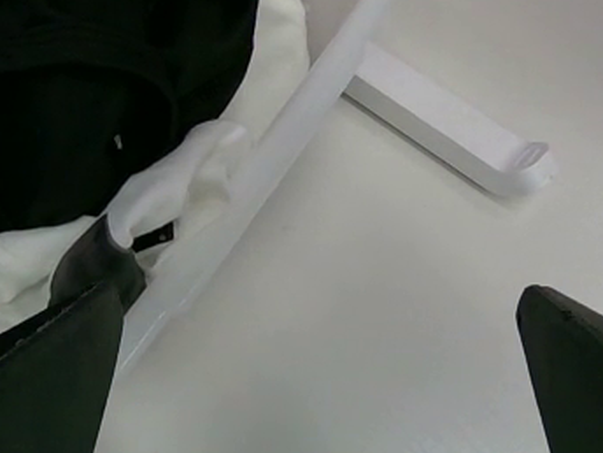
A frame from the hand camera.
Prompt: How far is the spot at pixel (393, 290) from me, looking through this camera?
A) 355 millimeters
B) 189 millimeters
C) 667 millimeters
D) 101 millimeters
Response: A

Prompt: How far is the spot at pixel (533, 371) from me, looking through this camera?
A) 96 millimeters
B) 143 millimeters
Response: B

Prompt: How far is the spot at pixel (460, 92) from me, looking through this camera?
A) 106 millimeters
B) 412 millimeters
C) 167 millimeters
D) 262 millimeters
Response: B

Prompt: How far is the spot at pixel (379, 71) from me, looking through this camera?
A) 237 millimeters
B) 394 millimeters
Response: B

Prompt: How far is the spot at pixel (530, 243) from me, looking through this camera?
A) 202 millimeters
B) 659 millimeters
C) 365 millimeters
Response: C

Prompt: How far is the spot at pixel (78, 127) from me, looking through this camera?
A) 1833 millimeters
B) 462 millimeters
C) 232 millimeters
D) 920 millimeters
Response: C

